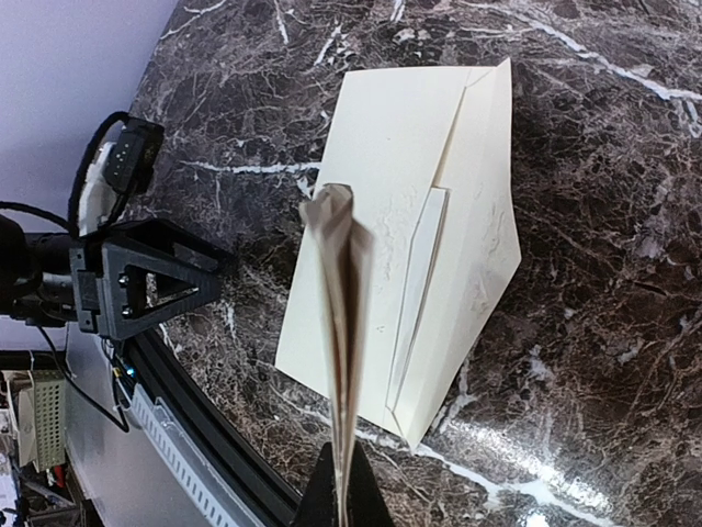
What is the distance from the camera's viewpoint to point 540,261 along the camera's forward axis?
168mm

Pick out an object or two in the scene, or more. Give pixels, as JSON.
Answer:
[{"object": "folded letter", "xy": [342, 329]}]

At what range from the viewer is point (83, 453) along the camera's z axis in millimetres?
549

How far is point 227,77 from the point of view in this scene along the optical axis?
13.59 inches

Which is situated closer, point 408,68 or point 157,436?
point 408,68

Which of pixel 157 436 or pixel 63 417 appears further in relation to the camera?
pixel 63 417

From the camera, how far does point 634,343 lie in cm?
13.6

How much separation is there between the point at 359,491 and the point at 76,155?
0.677 metres

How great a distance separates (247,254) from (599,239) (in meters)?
0.244

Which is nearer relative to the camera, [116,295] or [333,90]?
[116,295]

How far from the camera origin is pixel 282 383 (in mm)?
259

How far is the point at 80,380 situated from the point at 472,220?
69.1 centimetres

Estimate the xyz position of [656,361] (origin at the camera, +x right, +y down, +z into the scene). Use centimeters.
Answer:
(14.7, 4.5, 12.8)

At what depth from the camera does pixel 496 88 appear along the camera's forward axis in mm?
185

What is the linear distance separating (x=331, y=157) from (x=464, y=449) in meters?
0.200

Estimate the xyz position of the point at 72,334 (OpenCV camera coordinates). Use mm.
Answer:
(-513, 134, 585)

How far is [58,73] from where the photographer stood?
43.1 cm

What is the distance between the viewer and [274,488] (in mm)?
255
